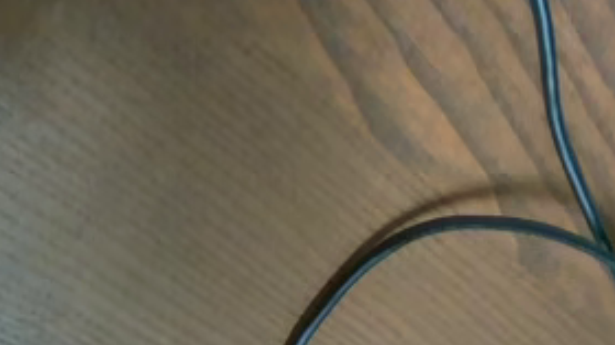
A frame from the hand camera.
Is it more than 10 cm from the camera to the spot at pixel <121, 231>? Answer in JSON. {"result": true}
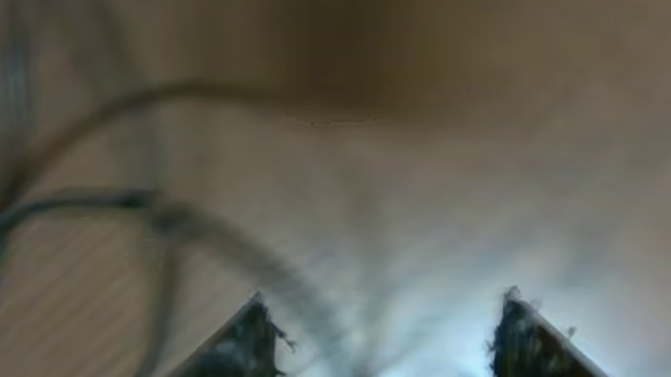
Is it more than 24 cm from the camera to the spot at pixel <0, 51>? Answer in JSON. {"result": false}
